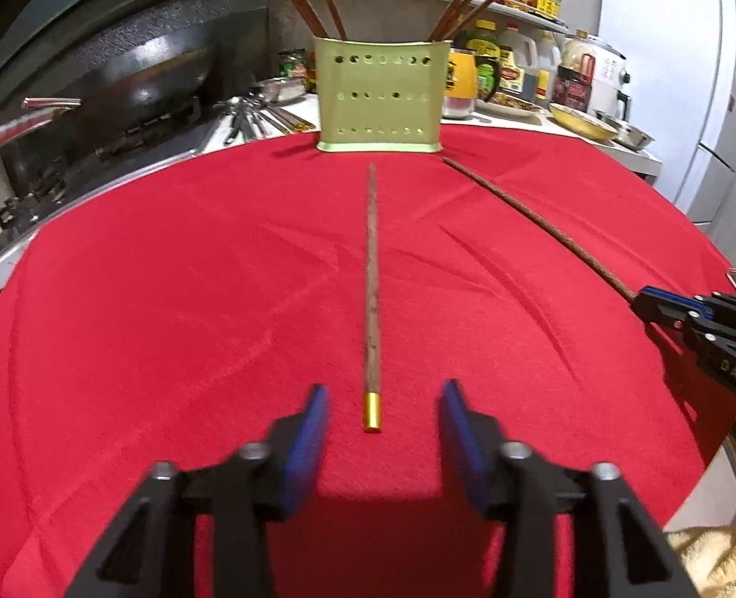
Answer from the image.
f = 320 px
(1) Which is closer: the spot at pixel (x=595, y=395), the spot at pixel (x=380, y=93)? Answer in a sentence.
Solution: When the spot at pixel (x=595, y=395) and the spot at pixel (x=380, y=93) are compared by distance to the camera, the closer is the spot at pixel (x=595, y=395).
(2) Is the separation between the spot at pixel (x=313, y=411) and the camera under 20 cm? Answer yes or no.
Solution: Yes
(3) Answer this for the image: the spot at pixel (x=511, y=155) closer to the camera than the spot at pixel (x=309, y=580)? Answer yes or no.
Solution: No
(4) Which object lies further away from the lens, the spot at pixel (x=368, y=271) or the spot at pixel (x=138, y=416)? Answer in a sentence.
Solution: Between the spot at pixel (x=368, y=271) and the spot at pixel (x=138, y=416), the object deeper in the scene is the spot at pixel (x=368, y=271).
